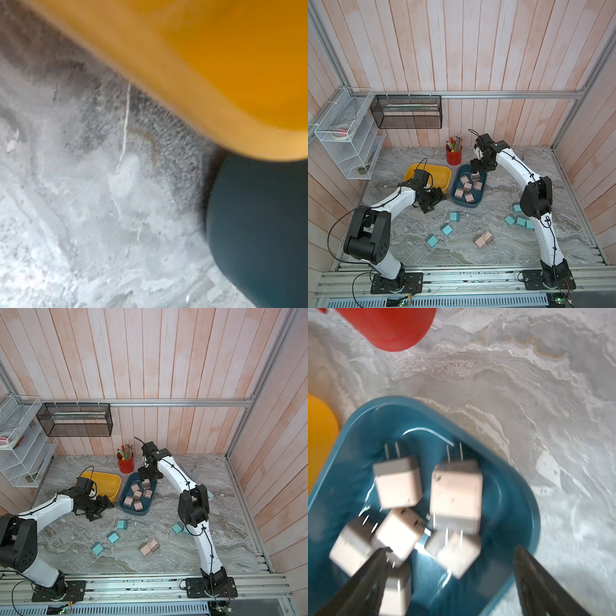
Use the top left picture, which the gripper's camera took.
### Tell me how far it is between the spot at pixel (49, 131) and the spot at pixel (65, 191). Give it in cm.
Looks like 2.0 cm.

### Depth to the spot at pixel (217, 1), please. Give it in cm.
The camera is 12.9 cm from the spot at pixel (217, 1).

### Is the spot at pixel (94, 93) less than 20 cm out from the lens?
Yes

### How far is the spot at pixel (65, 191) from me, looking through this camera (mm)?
127 mm or so.

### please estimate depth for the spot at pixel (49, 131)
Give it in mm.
The depth is 118 mm.

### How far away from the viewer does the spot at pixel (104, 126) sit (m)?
That's 0.128 m.

